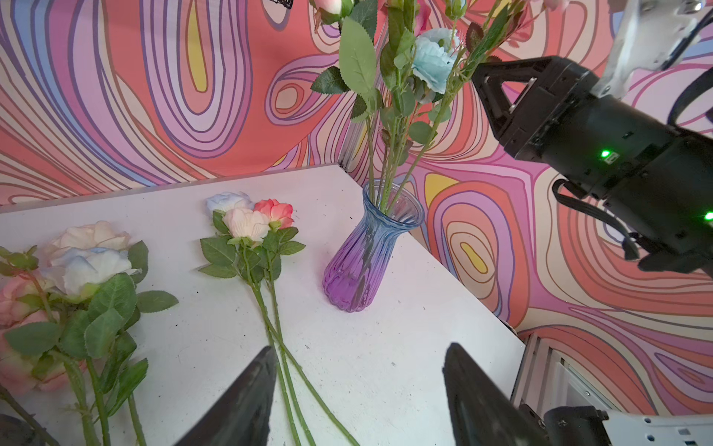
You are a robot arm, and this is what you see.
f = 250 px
If we only count the gripper's forward direction, how far is the purple vase at (x=355, y=266) from the fingertips in m? Answer: The purple vase at (x=355, y=266) lies ahead of the gripper tips, along the gripper axis, by 0.271 m.
